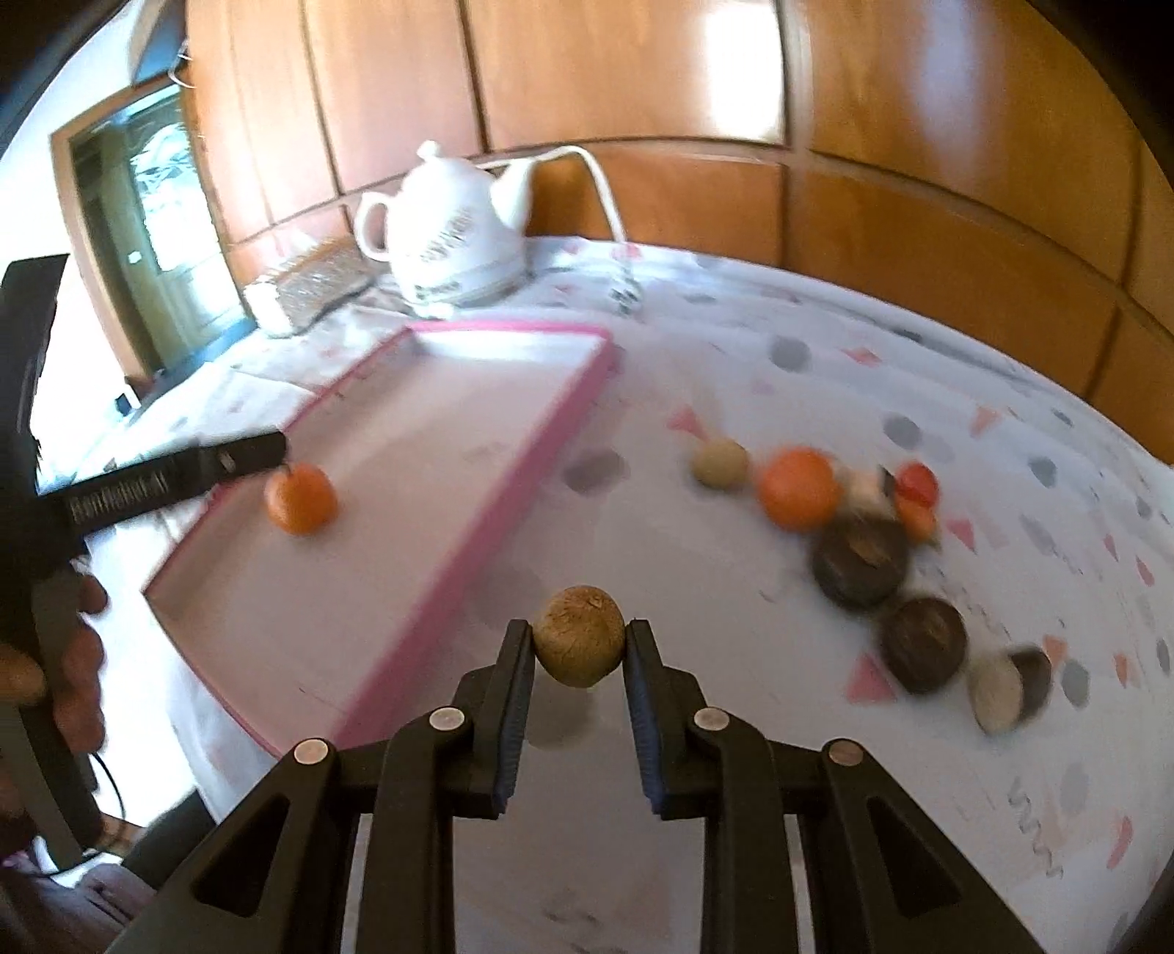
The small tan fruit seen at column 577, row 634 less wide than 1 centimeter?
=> No
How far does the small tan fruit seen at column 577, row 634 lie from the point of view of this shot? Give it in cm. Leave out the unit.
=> 10.8
